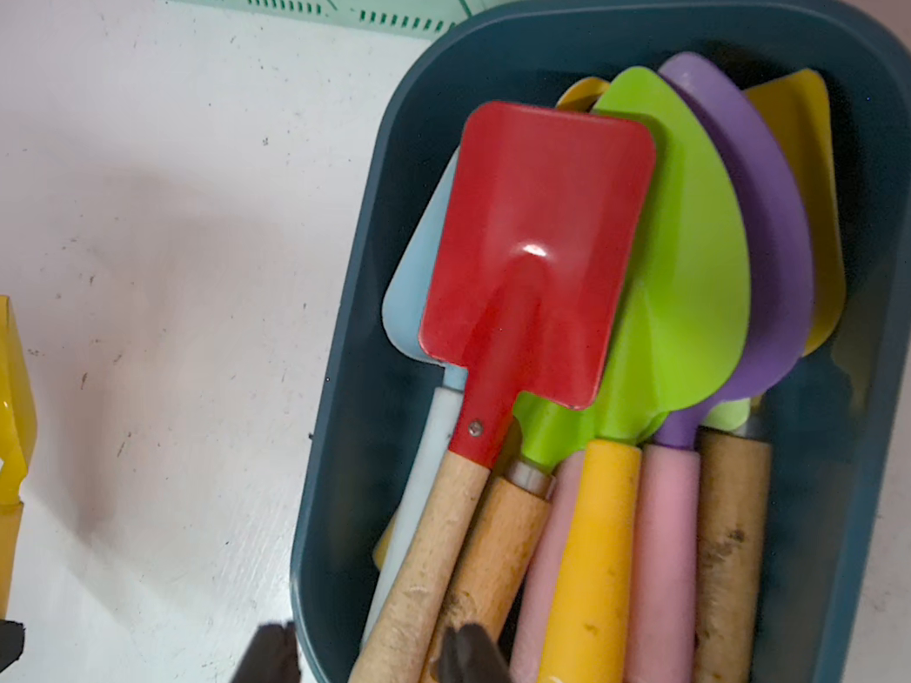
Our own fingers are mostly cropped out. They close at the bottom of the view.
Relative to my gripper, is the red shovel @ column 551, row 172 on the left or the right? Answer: right
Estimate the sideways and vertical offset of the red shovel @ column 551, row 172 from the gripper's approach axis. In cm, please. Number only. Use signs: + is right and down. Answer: 5.6, -4.3
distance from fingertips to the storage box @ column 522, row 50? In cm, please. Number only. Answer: 19.8
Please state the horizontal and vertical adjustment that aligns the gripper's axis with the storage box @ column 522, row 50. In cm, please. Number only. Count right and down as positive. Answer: 5.0, -7.7
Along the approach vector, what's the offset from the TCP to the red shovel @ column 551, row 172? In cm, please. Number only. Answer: 13.6
